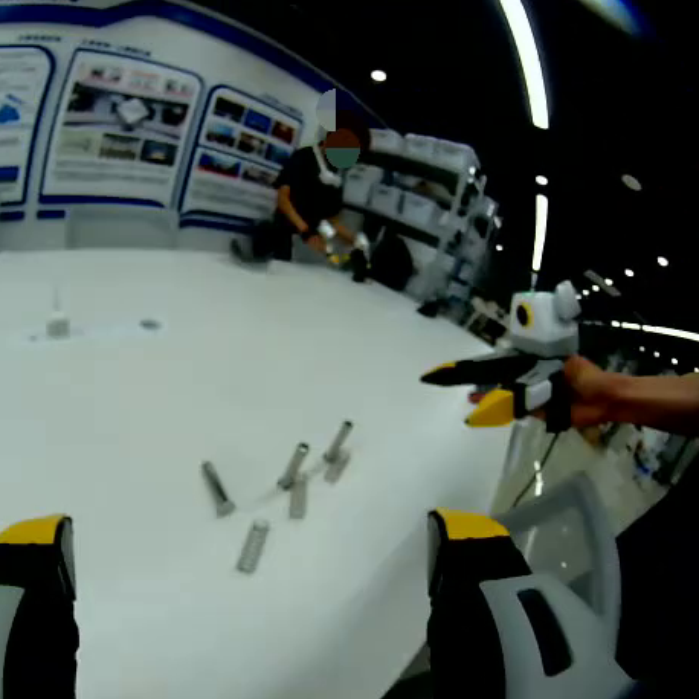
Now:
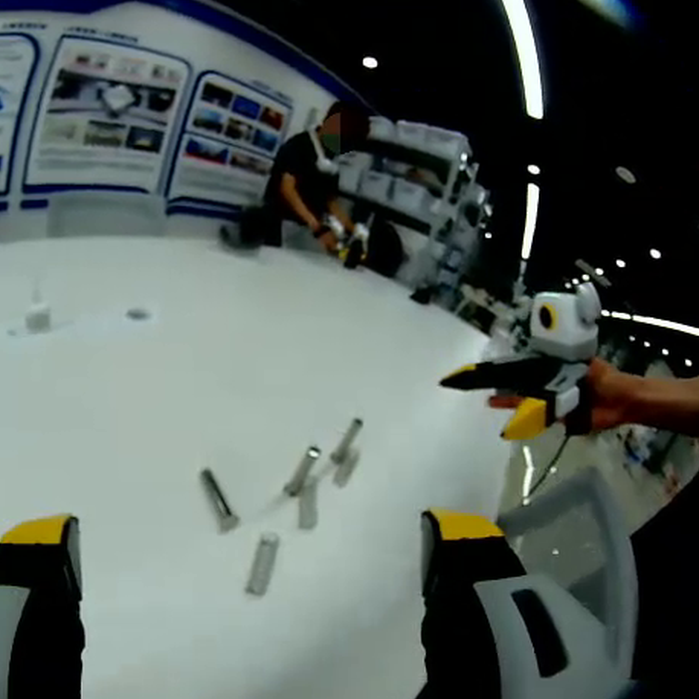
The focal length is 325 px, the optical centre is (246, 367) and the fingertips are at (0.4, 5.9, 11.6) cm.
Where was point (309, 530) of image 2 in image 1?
[298, 519]
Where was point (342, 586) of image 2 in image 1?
[328, 571]
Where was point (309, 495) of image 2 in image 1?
[299, 489]
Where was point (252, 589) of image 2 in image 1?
[242, 567]
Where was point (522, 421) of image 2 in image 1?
[487, 410]
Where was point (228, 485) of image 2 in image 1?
[226, 477]
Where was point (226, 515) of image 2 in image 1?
[223, 501]
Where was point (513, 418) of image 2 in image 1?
[478, 407]
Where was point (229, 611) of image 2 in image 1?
[222, 589]
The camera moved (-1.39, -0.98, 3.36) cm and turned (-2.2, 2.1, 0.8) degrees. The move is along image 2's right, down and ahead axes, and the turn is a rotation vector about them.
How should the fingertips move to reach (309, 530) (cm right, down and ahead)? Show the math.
Match in image 1: (298, 519)
Lens distortion: too large to triangulate
Estimated depth ≈ 25.7 cm
Right of the camera ≈ 5.6 cm
Down from the camera ≈ 14.4 cm
Offset = (right, down, depth) - fingertips = (5.6, 14.4, 25.7) - (0.4, 5.9, 11.6) = (5.2, 8.5, 14.1) cm
Between the fingers? no
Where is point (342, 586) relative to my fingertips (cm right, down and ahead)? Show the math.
Match in image 1: (328, 571)
Lens distortion: too large to triangulate
Estimated depth ≈ 21.2 cm
Right of the camera ≈ 7.9 cm
Down from the camera ≈ 17.9 cm
Offset = (right, down, depth) - fingertips = (7.9, 17.9, 21.2) - (0.4, 5.9, 11.6) = (7.5, 12.0, 9.6) cm
Between the fingers? no
